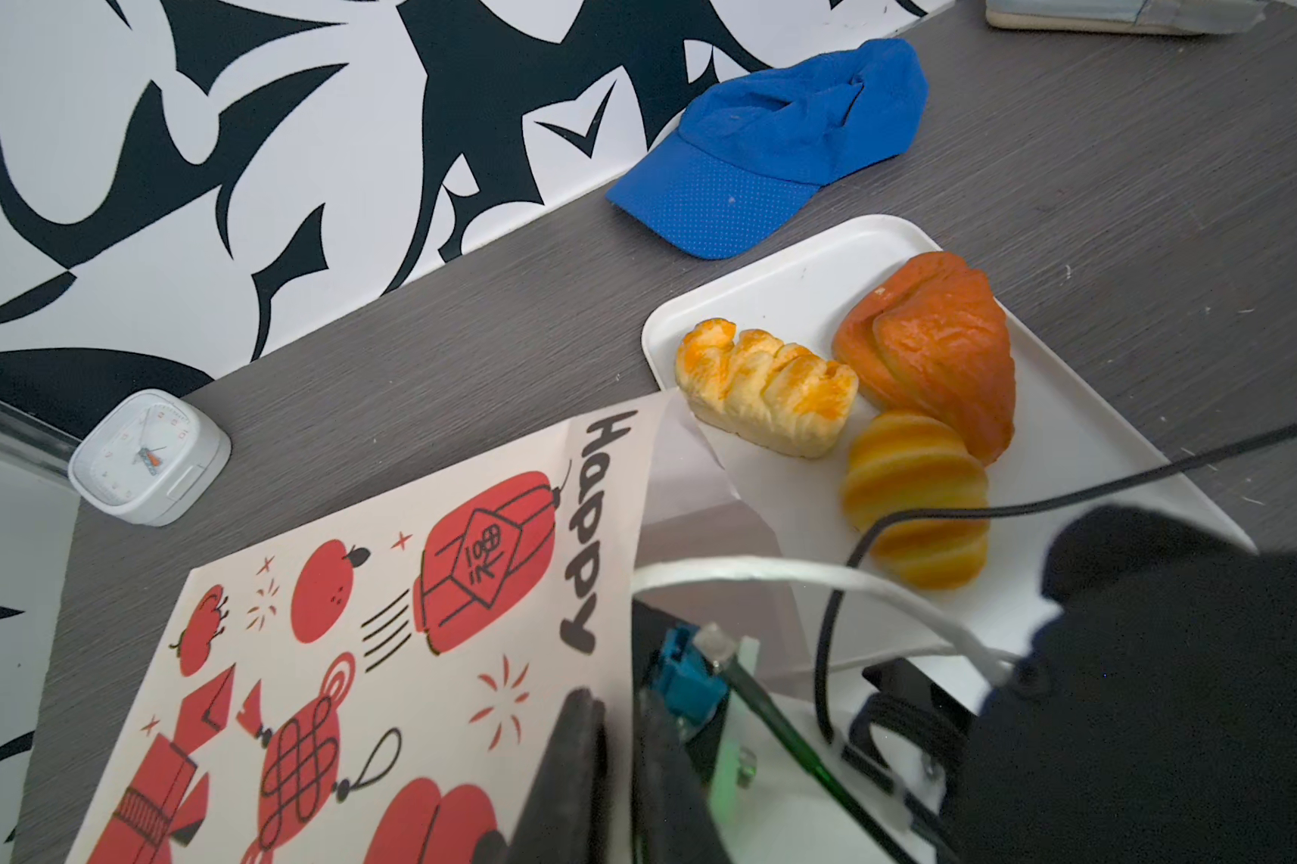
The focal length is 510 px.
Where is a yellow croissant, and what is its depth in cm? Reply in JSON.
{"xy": [760, 389], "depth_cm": 30.5}
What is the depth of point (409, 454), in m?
0.395
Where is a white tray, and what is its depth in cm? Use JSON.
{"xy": [796, 291], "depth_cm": 38.5}
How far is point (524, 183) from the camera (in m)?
0.512
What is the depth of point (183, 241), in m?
0.432
